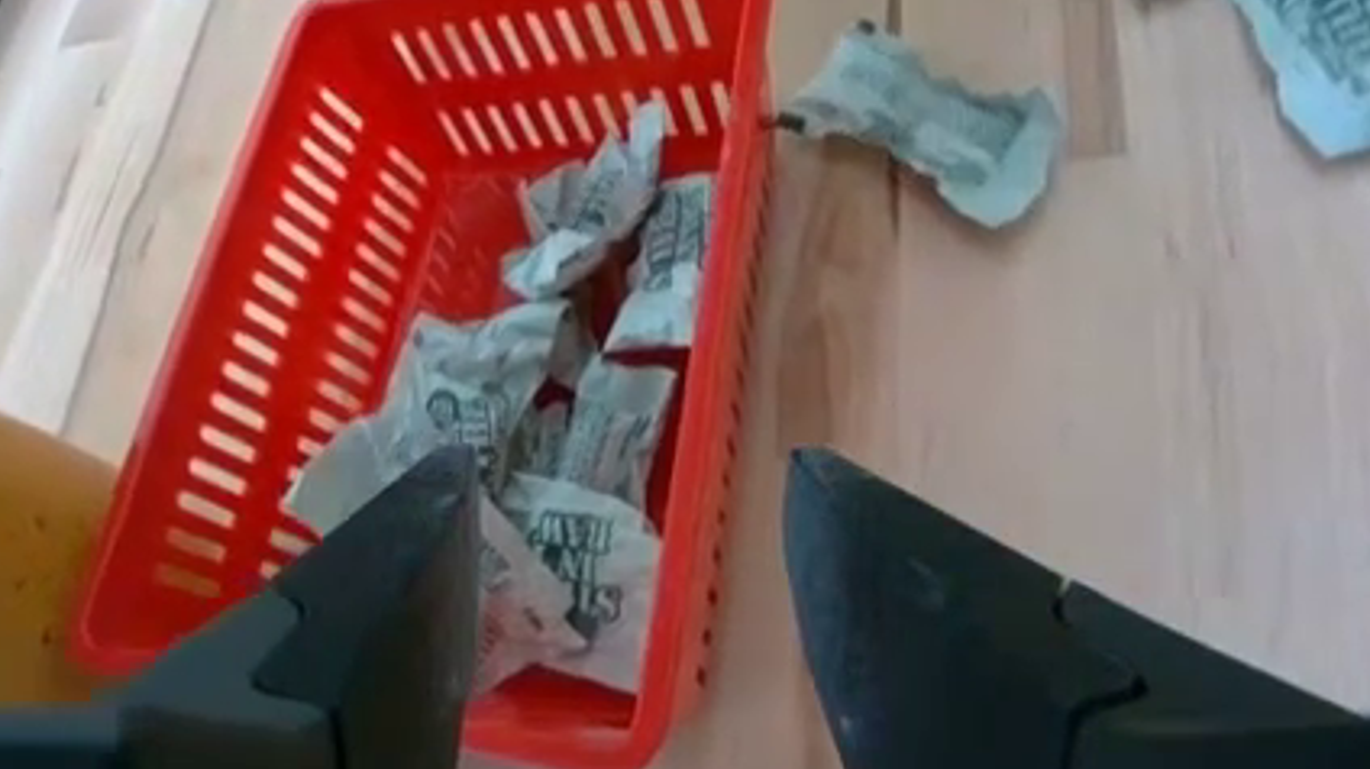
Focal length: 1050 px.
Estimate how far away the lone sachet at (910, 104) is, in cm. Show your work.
True size ≈ 5.4 cm
Edges: (825, 59), (1048, 177)
Size in the image = √((1048 - 825)² + (177 - 59)²) = 252 px
Distance = focal length × true size / size in the image = 1050 × 5.4 / 252 = 22.5 cm
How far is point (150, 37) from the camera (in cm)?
36.9
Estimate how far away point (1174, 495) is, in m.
0.173
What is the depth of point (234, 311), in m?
0.217
